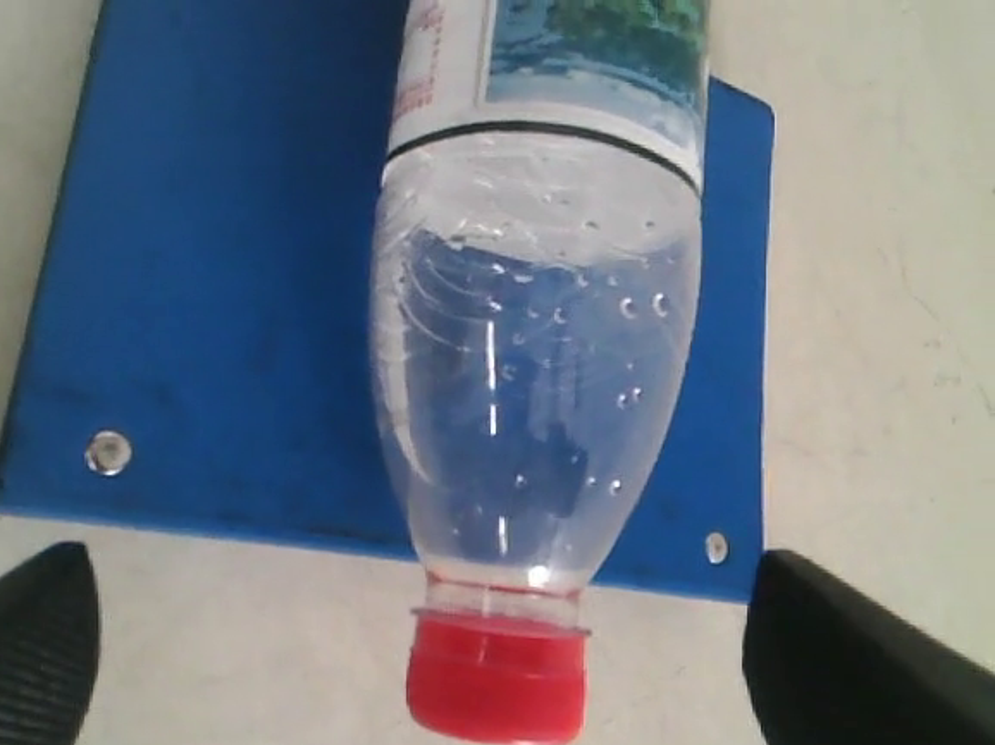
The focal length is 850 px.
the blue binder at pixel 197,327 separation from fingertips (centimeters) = 8
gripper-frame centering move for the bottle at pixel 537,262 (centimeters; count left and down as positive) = [-2, -4]
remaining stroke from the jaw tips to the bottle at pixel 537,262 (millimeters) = 43
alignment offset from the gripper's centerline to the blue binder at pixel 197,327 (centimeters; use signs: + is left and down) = [5, -2]
